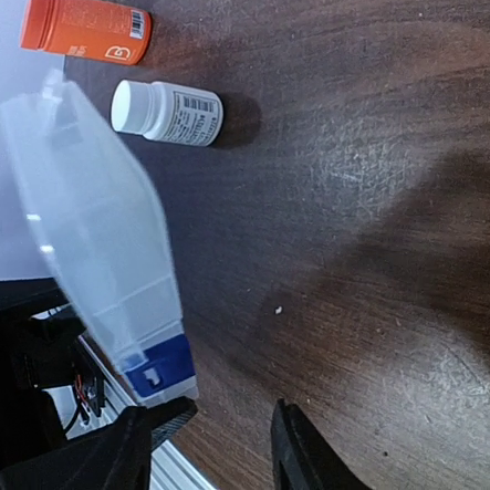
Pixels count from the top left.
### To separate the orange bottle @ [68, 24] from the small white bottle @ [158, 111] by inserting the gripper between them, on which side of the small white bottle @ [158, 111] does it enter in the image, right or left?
Left

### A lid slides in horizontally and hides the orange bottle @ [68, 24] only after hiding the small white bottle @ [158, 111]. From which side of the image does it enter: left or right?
Right

